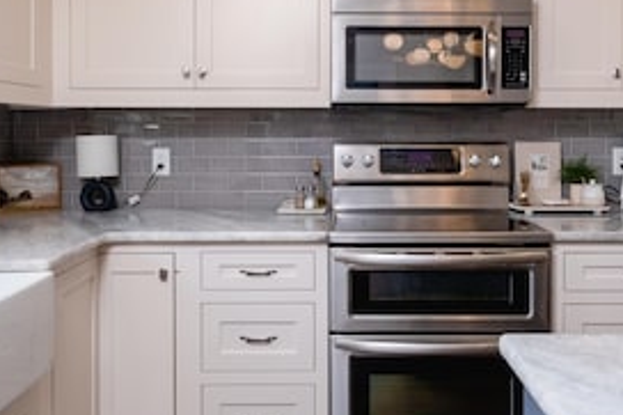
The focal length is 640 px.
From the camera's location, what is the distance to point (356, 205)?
2749 mm

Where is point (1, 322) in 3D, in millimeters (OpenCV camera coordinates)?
(-680, 242, 1485)

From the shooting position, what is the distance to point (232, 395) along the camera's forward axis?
7.58 feet

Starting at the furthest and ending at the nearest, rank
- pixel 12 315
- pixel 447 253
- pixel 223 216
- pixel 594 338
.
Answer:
pixel 223 216 > pixel 447 253 > pixel 12 315 > pixel 594 338

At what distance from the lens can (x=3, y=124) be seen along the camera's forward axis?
279 centimetres

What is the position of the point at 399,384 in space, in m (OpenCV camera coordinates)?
(0.31, 0.59, 2.26)

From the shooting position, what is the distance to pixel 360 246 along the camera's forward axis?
87.3 inches

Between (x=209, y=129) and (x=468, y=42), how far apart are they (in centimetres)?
117

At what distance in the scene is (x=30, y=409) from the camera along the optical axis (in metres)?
1.82

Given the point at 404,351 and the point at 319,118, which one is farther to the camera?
the point at 319,118

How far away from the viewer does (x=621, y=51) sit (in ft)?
7.99

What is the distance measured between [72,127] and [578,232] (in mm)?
2133

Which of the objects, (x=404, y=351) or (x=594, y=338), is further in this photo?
(x=404, y=351)

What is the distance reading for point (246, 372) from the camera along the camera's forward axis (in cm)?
230

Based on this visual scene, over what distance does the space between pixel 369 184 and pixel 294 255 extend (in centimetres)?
64

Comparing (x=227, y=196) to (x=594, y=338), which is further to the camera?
(x=227, y=196)

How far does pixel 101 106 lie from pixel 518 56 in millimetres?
1657

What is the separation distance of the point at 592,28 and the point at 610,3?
12 cm

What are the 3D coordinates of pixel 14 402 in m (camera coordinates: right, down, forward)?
(-0.75, 0.48, 1.73)

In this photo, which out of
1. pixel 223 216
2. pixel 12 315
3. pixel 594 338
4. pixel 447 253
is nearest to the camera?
pixel 594 338

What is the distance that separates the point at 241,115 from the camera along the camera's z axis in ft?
9.17

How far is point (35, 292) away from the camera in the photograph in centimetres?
166

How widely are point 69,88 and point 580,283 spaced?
2.05 meters
